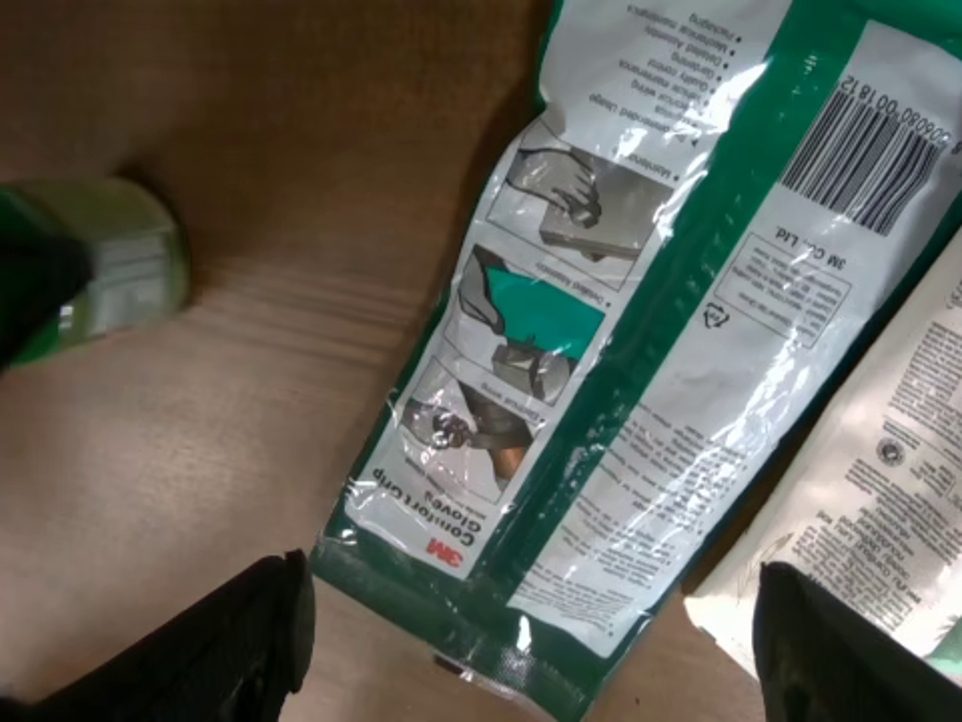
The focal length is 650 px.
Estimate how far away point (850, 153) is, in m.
0.182
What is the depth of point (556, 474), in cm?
24.2
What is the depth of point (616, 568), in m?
0.250
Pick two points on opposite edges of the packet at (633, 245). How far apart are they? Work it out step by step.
Real size ~ 12.6 cm
Opposite edges: (508, 149), (819, 388)
Size in pixels = sqrt((819 - 508)**2 + (388 - 149)**2) = 392 px
